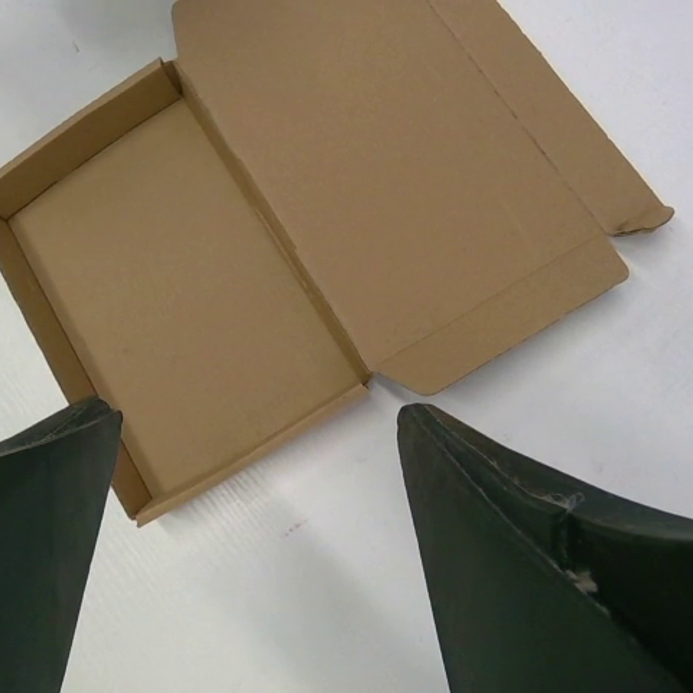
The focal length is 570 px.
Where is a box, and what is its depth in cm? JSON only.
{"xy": [357, 188], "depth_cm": 27.6}
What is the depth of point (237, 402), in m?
0.301
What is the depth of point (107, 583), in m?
0.308
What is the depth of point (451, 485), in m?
0.109
